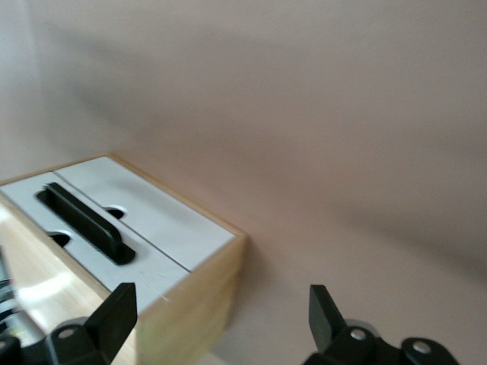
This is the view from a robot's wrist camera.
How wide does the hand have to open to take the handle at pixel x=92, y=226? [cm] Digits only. 3.3
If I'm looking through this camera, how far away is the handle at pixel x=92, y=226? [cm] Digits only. 37.8
